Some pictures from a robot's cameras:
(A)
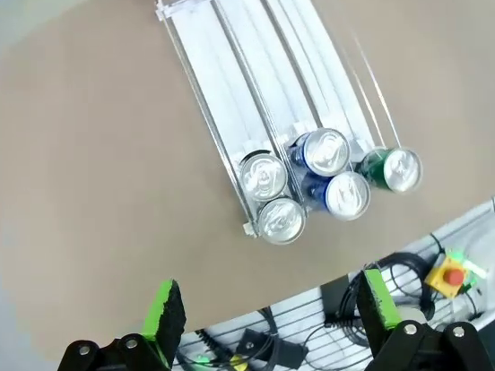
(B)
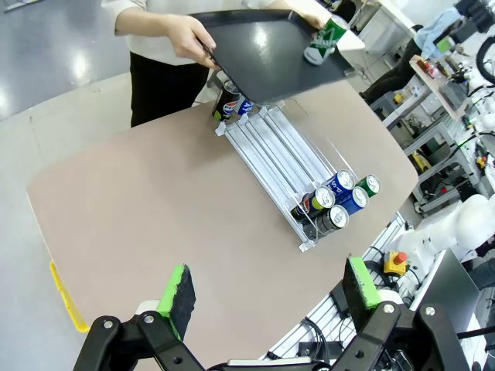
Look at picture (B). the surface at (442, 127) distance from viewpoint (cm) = 177.4
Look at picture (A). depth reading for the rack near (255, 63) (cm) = 46.1
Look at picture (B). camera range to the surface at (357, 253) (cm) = 72.1
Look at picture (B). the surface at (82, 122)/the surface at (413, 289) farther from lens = surface at (82, 122)
